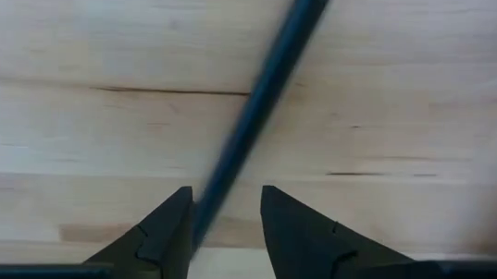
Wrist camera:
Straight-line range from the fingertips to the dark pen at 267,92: 1.6 inches.
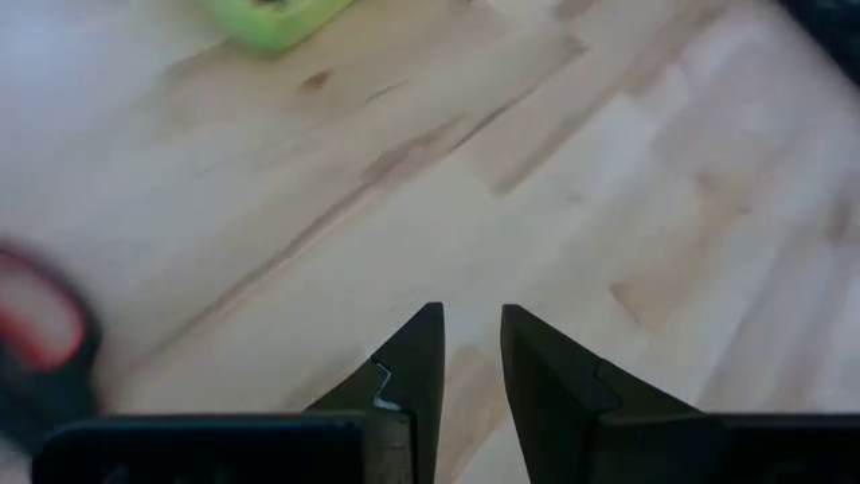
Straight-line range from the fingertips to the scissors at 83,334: 6.8 inches.
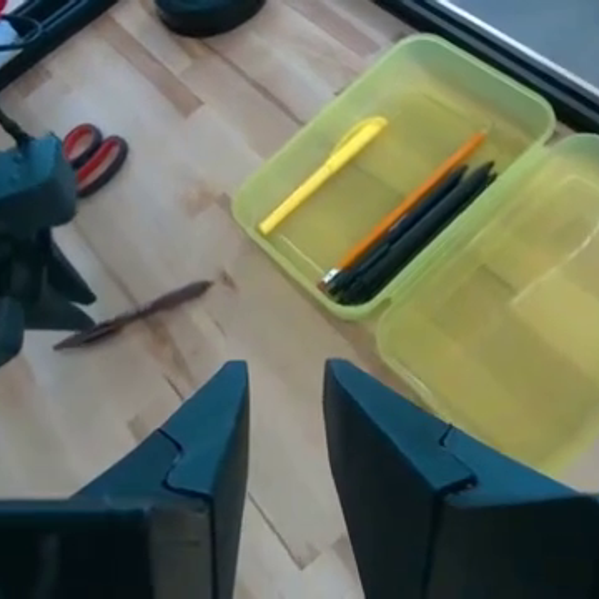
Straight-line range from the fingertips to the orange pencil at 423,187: 13.6 inches.
